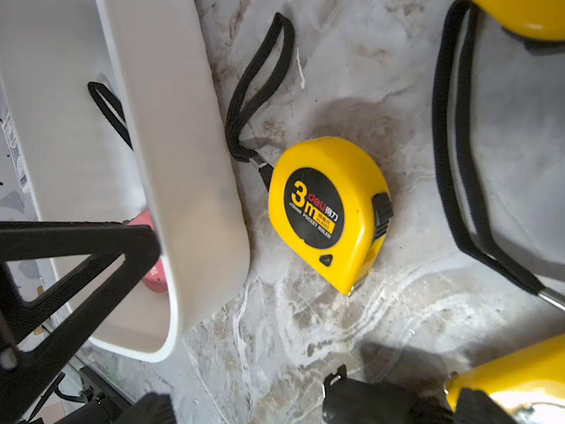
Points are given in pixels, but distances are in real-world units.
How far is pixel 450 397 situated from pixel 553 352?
4.1 cm

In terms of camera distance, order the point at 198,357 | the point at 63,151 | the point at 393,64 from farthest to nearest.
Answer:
the point at 198,357, the point at 63,151, the point at 393,64

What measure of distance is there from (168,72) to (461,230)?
15.4cm

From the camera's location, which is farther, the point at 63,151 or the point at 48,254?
the point at 63,151

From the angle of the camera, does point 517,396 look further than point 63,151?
No

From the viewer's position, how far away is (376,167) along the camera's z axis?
5.75 inches

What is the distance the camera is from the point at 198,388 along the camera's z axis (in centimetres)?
32.8

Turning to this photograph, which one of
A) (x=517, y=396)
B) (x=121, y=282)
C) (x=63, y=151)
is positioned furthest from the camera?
(x=63, y=151)

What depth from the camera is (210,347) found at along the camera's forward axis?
297 mm

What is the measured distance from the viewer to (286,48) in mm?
172

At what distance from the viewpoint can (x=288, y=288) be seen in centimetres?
21.7

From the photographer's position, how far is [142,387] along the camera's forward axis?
1.396 feet

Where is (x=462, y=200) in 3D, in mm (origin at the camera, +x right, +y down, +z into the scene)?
(71, -4, 134)

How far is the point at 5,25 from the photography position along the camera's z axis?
0.875 feet

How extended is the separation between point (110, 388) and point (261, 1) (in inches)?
19.53

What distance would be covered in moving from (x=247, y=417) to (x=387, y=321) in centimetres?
16.5

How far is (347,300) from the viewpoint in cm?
18.7

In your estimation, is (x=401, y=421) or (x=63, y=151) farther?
(x=63, y=151)

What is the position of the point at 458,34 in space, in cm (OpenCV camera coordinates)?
(6.3, -5.9, 12.2)

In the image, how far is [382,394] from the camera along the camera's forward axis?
15.9cm

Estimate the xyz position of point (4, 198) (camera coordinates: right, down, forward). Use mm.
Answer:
(-469, -22, 662)

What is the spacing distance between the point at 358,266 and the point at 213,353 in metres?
0.190

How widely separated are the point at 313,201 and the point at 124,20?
115mm
